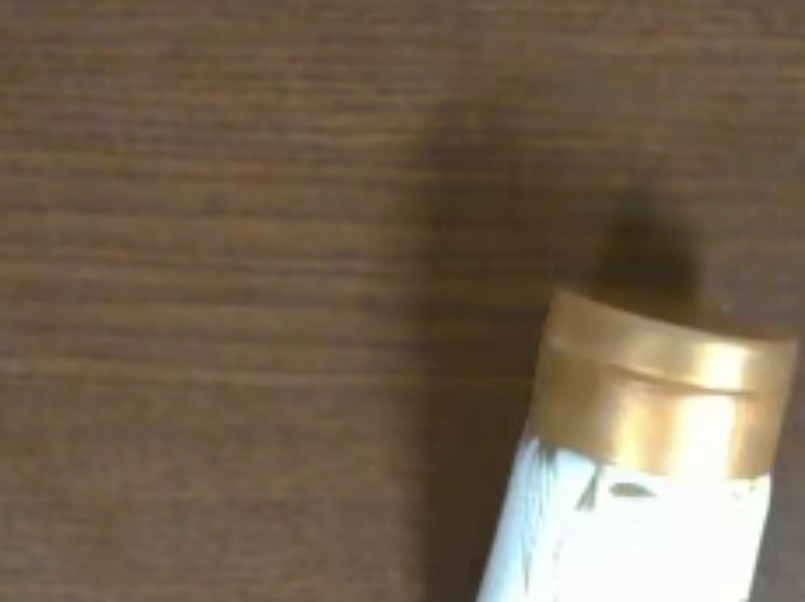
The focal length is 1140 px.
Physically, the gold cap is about 4.4 cm in length.
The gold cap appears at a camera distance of 19.6 cm.
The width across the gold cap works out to 2.8 cm.
